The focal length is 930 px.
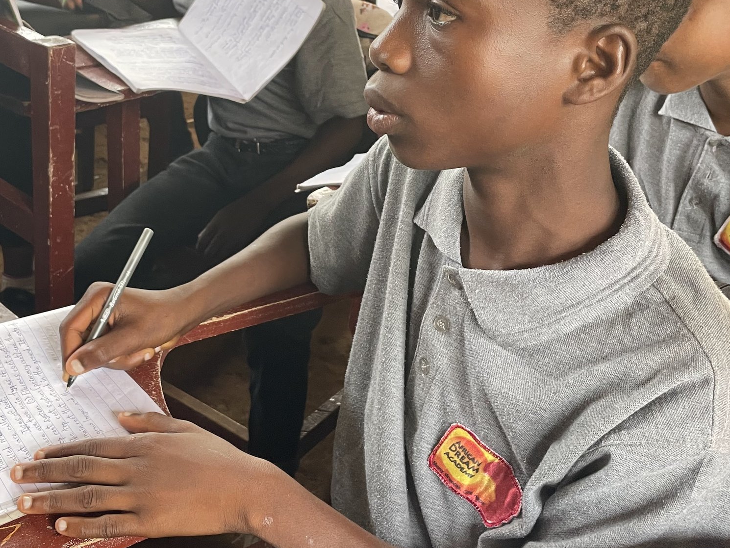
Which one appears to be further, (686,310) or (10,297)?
(10,297)

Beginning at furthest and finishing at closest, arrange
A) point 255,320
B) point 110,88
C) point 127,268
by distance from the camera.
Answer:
point 110,88 → point 255,320 → point 127,268

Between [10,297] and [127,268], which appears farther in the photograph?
[10,297]

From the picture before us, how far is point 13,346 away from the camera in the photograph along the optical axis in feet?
3.09

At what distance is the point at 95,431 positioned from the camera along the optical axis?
844 mm

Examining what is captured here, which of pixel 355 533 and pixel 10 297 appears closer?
pixel 355 533

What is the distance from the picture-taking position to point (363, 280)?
45.1 inches

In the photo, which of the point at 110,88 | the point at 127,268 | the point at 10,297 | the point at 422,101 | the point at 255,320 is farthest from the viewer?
the point at 10,297

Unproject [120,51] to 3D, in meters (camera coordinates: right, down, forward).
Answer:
(-0.53, -0.48, 1.96)

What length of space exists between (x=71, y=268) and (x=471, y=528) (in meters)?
0.90

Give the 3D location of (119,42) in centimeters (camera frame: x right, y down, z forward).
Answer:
(-55, -52, 201)

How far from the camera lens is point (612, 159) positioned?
87cm

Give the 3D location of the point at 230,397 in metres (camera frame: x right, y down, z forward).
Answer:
(-0.32, 0.29, 2.18)

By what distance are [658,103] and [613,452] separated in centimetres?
76

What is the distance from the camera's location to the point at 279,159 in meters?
1.97

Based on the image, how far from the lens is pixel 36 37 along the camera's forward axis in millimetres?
1335

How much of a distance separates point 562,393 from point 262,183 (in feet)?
3.95

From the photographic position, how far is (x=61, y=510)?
2.46 feet

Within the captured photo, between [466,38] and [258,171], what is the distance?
1.27 metres

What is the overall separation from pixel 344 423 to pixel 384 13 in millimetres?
1717

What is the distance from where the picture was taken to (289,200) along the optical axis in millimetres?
1855

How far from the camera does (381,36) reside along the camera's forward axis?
762 mm

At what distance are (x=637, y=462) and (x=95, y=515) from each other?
432 millimetres
